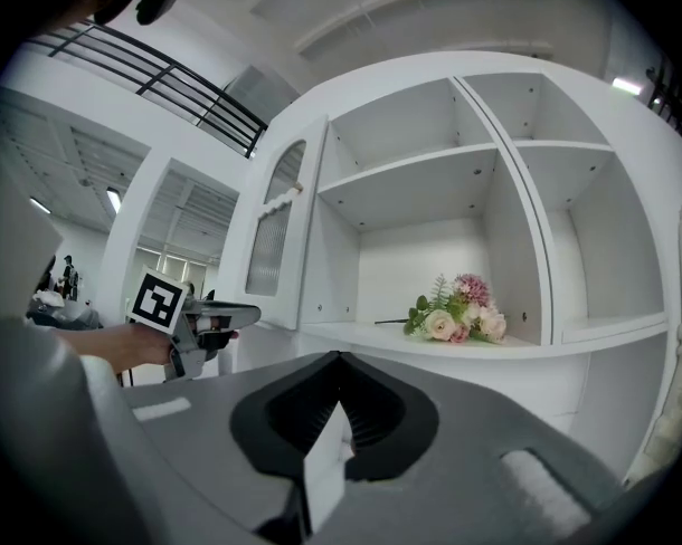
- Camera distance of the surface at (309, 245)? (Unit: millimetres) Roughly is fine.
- about 360 mm
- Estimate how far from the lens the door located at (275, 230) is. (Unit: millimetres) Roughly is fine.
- about 436 mm
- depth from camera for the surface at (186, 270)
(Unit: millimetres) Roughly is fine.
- about 4358 mm
